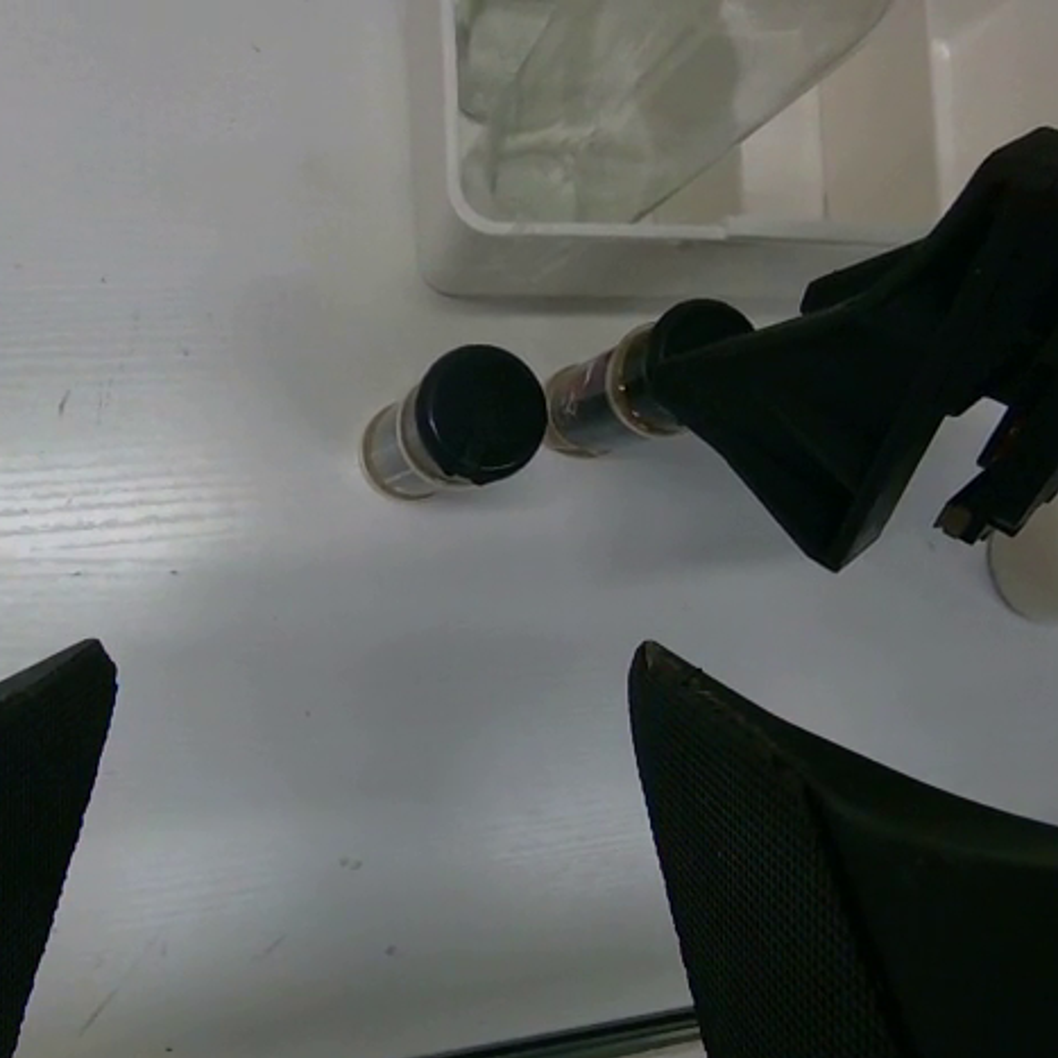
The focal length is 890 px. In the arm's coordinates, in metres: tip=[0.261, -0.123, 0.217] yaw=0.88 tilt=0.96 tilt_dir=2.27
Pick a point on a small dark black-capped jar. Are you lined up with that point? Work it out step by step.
Small dark black-capped jar: pixel (470, 429)
Spot straight below the gripper: (260, 619)
Gap right in the picture: about 0.051 m
Gap up in the picture: about 0.058 m
Picture right, in the arm's axes = (cos(yaw), sin(yaw)) = (cos(0.88), sin(0.88)) = (0.637, 0.771)
Picture up, in the arm's axes = (-sin(yaw), cos(yaw)) = (-0.771, 0.637)
Move = gap right * picture right + gap up * picture up = 0.051 * (0.637, 0.771) + 0.058 * (-0.771, 0.637) = (-0.012, 0.076) m
New position = tip + move = (0.261, -0.123) + (-0.012, 0.076) = (0.249, -0.047) m
Distance to move = sqrt((-0.012)^2 + 0.076^2) = 0.077 m
Lined up (within 0.02 m)? 0.077 >= 0.02, so no
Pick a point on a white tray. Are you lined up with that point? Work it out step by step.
White tray: pixel (862, 164)
Spot straight below the gripper: (260, 619)
Gap right in the picture: about 0.250 m
Gap up in the picture: about 0.197 m
Picture right, in the arm's axes = (cos(yaw), sin(yaw)) = (cos(0.88), sin(0.88)) = (0.637, 0.771)
Picture up, in the arm's axes = (-sin(yaw), cos(yaw)) = (-0.771, 0.637)
Move = gap right * picture right + gap up * picture up = 0.250 * (0.637, 0.771) + 0.197 * (-0.771, 0.637) = (0.007, 0.318) m
New position = tip + move = (0.261, -0.123) + (0.007, 0.318) = (0.268, 0.195) m
Distance to move = sqrt(0.007^2 + 0.318^2) = 0.318 m
Lined up (within 0.02 m)? 0.318 >= 0.02, so no
